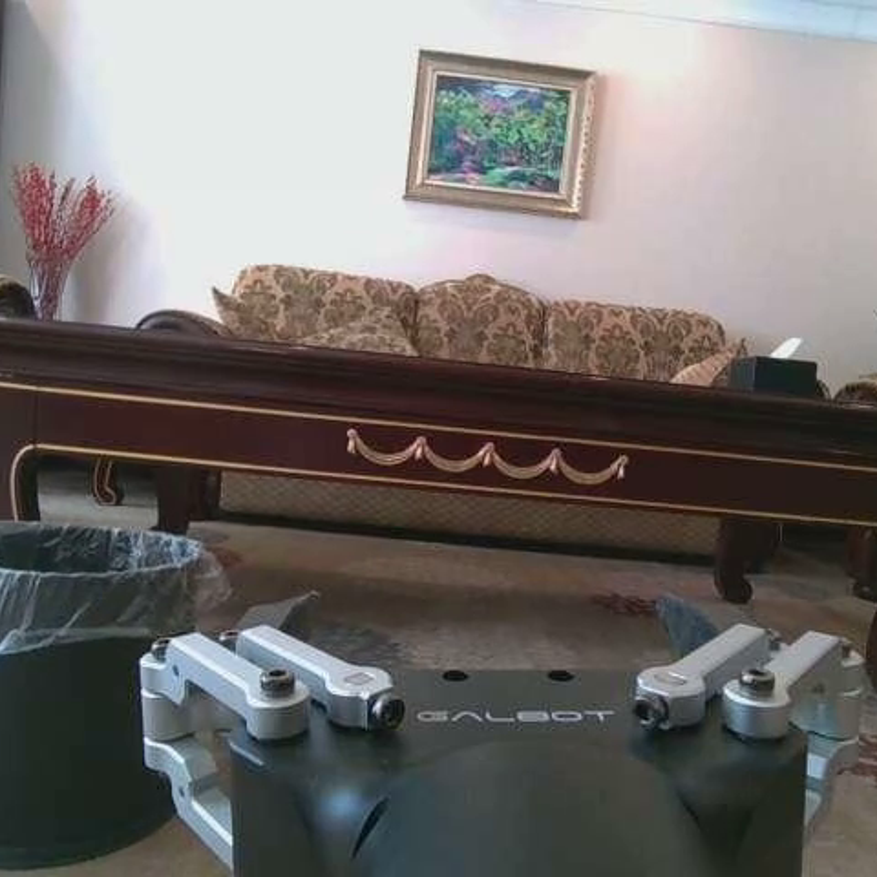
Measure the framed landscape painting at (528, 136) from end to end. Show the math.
Actual size ≈ 79.2 cm
Opposite edges: (413, 124), (591, 144)
Size in the image = √((591 − 413)² + (144 − 124)²) = 179 px
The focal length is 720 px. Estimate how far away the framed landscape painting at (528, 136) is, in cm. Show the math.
Depth = focal length × actual size ÷ size in the image = 720 × 79.2 ÷ 179 = 318.6 cm
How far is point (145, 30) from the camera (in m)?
3.08
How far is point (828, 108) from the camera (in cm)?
320.3
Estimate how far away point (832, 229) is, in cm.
323.0
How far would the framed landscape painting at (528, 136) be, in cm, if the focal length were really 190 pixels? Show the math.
Depth = focal length × actual size ÷ size in the image = 190 × 79.2 ÷ 179 = 84.1 cm
